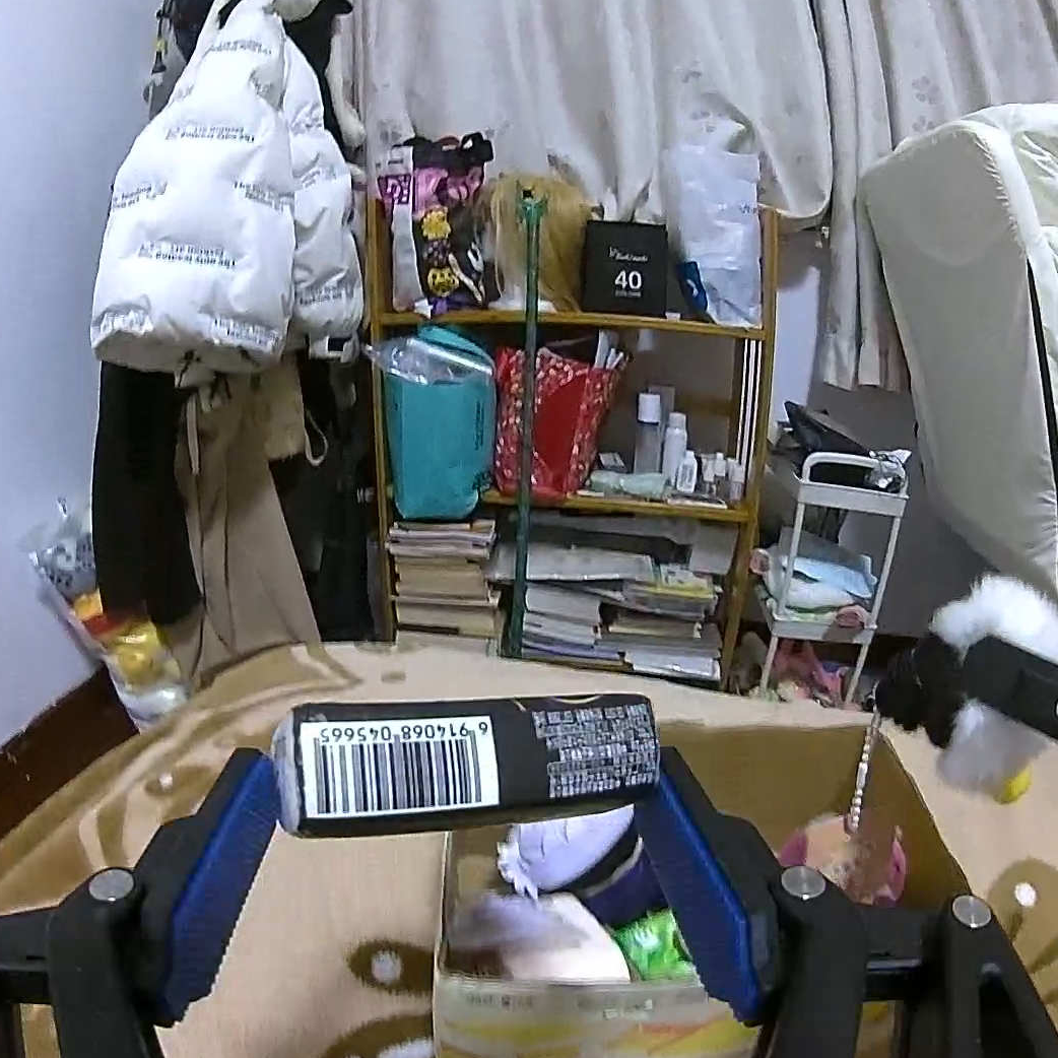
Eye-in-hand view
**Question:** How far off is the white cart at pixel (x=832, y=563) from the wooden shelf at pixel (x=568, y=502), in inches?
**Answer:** ~19.5 inches

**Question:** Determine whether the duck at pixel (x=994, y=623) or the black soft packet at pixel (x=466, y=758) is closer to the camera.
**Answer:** the black soft packet

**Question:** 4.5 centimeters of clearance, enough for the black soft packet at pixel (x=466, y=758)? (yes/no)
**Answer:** yes

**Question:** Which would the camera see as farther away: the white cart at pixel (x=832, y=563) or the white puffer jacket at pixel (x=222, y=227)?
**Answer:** the white cart

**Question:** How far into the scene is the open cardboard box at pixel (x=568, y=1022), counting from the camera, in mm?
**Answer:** ~199 millimeters

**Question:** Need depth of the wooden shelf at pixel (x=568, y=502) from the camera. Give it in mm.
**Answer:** ~1077 millimeters

